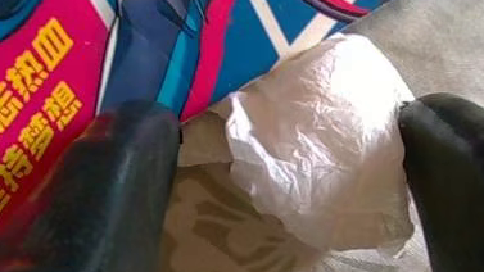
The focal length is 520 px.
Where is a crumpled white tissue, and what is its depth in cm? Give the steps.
Position in the image: (315, 157)
Opposite edges: (315, 48), (315, 249)
Apparent size = 249 - 48 = 201 px
Actual size ≈ 4.0 cm
Distance = focal length * actual size / apparent size = 520 * 4.0 / 201 = 10.3 cm
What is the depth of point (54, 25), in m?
0.094
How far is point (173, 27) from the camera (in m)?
0.100
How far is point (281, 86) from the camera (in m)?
0.100
